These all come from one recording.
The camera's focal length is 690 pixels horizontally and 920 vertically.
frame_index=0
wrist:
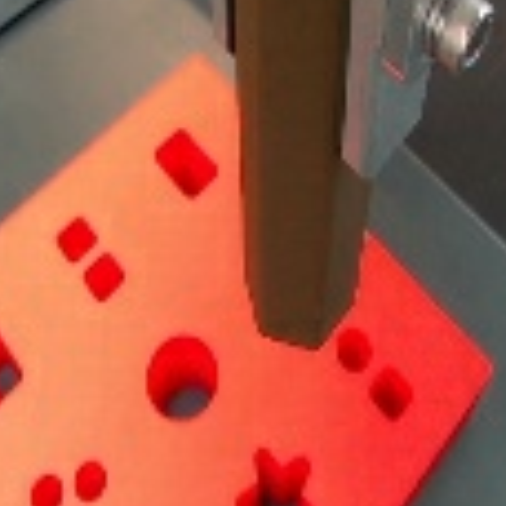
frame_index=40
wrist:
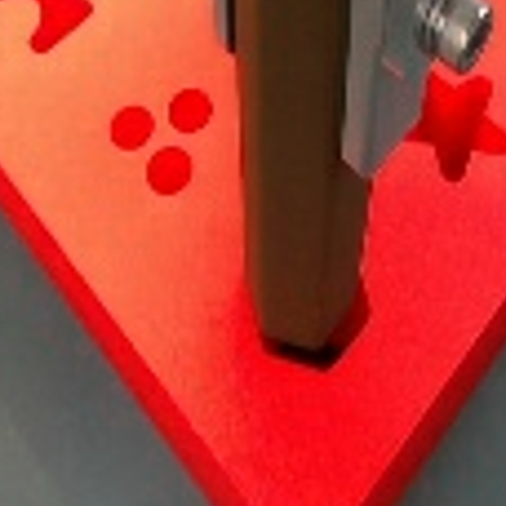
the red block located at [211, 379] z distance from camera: 19.3 centimeters
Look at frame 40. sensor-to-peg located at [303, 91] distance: 13.6 centimeters
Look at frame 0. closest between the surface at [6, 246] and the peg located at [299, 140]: the peg located at [299, 140]
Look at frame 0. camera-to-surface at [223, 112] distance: 41.5 centimeters
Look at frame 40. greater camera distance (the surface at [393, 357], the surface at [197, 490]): the surface at [197, 490]
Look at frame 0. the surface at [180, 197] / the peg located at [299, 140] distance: 25.5 centimeters
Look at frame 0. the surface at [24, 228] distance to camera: 38.2 centimeters
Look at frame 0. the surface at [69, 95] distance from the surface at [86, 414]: 20.7 centimeters
